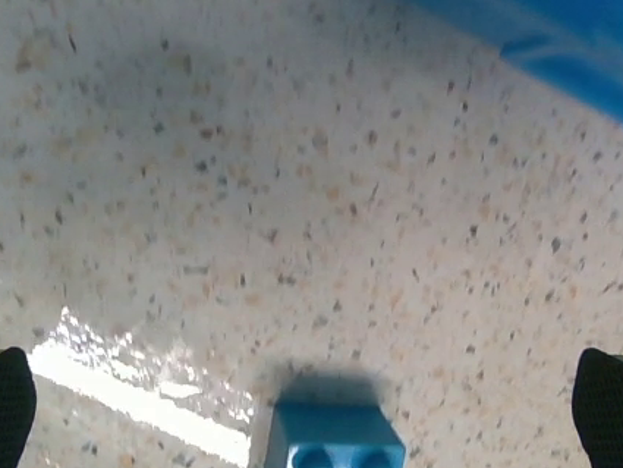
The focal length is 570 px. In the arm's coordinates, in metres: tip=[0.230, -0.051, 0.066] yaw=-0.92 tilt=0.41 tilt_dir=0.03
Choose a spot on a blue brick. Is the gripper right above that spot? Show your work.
Blue brick: pixel (333, 462)
Going straight down, the gripper lands at: (249, 273)
Gap right in the image ≈ 0.018 m
Gap up in the image ≈ -0.045 m
Image right, in the arm's axes = (cos(yaw), sin(yaw)) = (cos(-0.92), sin(-0.92)) = (0.606, -0.796)
Image up, in the arm's axes = (-sin(yaw), cos(yaw)) = (0.796, 0.606)
Move = gap right × image right + gap up × image up = 0.018 × (0.606, -0.796) + (-0.045) × (0.796, 0.606) = (-0.025, -0.042) m
Target = tip + move = (0.230, -0.051) + (-0.025, -0.042) = (0.205, -0.093) m
Length of the move = √((-0.025)² + (-0.042)²) = 0.049 m
Lined up (within 0.02 m)? 0.049 ≥ 0.02, so no
